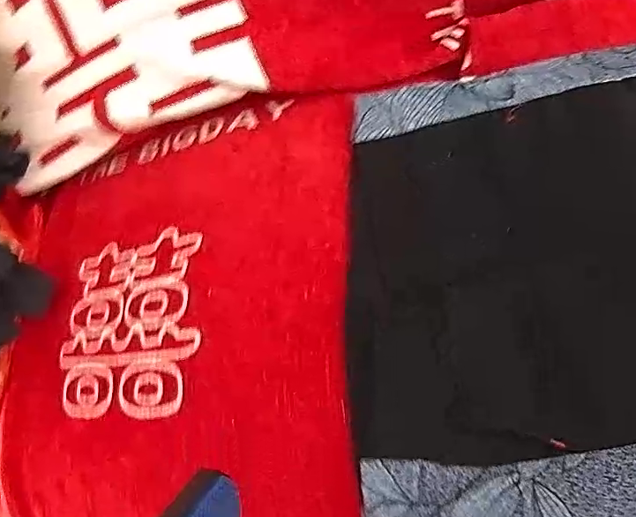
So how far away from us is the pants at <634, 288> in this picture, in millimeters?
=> It's 294 millimeters away.
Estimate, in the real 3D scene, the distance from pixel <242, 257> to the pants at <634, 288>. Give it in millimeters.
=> Close to 311 millimeters.
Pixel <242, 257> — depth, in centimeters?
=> Maybe 46.5 centimeters.
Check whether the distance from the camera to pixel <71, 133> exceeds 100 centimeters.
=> no
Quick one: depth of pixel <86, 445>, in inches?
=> That's 18.6 inches.
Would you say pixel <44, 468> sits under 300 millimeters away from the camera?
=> no
